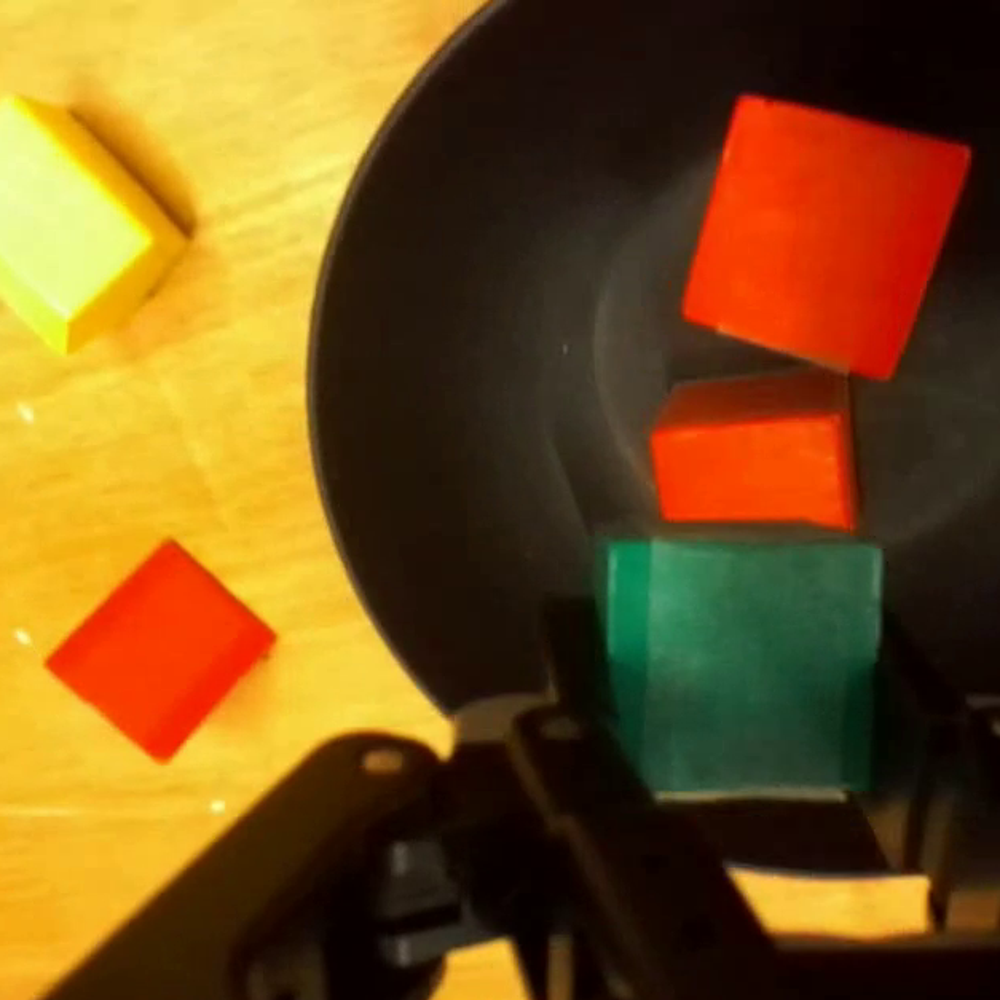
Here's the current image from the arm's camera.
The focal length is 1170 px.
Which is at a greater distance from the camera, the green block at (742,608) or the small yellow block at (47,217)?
The small yellow block lies farther out.
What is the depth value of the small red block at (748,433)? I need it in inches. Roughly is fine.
9 inches.
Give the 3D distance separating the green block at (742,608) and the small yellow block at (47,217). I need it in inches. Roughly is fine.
The distance is about 7 inches.
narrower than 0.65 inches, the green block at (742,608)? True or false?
False.
